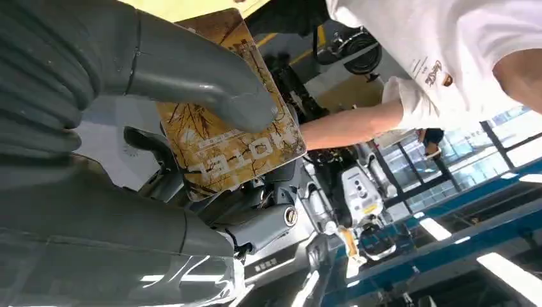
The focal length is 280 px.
(1) What's the camera-distance offset of the spot at pixel (289,259) beyond the spot at pixel (308,185), in cm? Format: JSON
Solution: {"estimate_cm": 552}
(2) What's the camera-distance offset of the spot at pixel (529,215) beyond the spot at pixel (365,64), in cm? Format: JSON
Solution: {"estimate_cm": 118}
(3) What's the camera-distance offset of the spot at pixel (449,258) beyond the spot at pixel (291,82), in cm? Format: JSON
Solution: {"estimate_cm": 157}
(4) How far is the spot at pixel (366,174) from where the picture was taken, in cm? Format: JSON
Solution: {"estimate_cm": 201}
